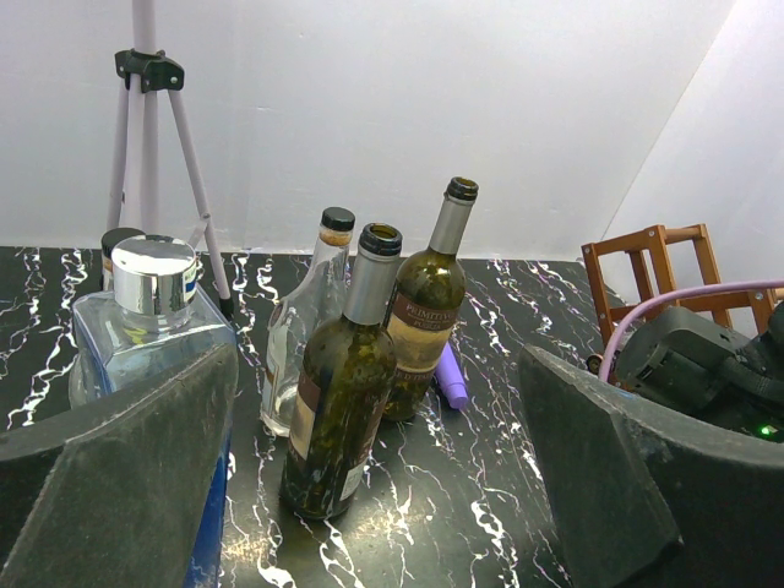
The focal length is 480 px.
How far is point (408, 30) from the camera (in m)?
0.691
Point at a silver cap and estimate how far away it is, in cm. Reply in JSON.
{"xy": [153, 263], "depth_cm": 20.4}
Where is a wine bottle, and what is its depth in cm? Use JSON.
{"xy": [347, 374], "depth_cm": 35.4}
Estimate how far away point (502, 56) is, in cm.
76.3
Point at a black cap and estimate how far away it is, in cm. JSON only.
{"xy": [382, 239], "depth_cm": 31.2}
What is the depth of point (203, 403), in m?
0.121
